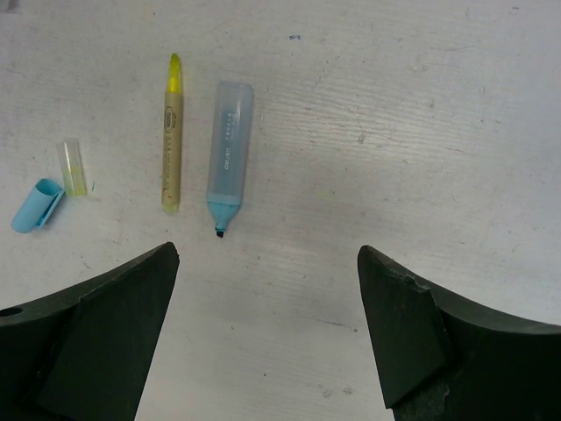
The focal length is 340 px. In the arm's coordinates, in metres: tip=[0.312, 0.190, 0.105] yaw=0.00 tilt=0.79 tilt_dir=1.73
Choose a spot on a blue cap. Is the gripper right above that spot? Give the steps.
Blue cap: pixel (47, 193)
Spot straight below the gripper: (292, 225)
Error right in the image: about -0.174 m
Error up in the image: about 0.021 m
Image right, in the arm's axes = (cos(yaw), sin(yaw)) = (cos(0.00), sin(0.00)) = (1.000, 0.000)
Image up, in the arm's axes = (-sin(yaw), cos(yaw)) = (0.000, 1.000)
Move = error right * image right + error up * image up = -0.174 * (1.000, 0.000) + 0.021 * (0.000, 1.000) = (-0.174, 0.021) m
Goal = tip + move = (0.312, 0.190) + (-0.174, 0.021) = (0.138, 0.211) m
Length of the move = sqrt((-0.174)^2 + 0.021^2) = 0.175 m
Lined up (within 0.02 m)? 0.175 >= 0.02, so no
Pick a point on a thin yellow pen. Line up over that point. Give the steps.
Thin yellow pen: pixel (173, 94)
Spot straight below the gripper: (292, 225)
Error right in the image: about -0.078 m
Error up in the image: about 0.087 m
Image right, in the arm's axes = (cos(yaw), sin(yaw)) = (cos(0.00), sin(0.00)) = (1.000, 0.000)
Image up, in the arm's axes = (-sin(yaw), cos(yaw)) = (0.000, 1.000)
Move = error right * image right + error up * image up = -0.078 * (1.000, 0.000) + 0.087 * (0.000, 1.000) = (-0.078, 0.087) m
Goal = tip + move = (0.312, 0.190) + (-0.078, 0.087) = (0.234, 0.277) m
Length of the move = sqrt((-0.078)^2 + 0.087^2) = 0.117 m
Lined up to begin with (within 0.02 m)? 0.117 >= 0.02, so no
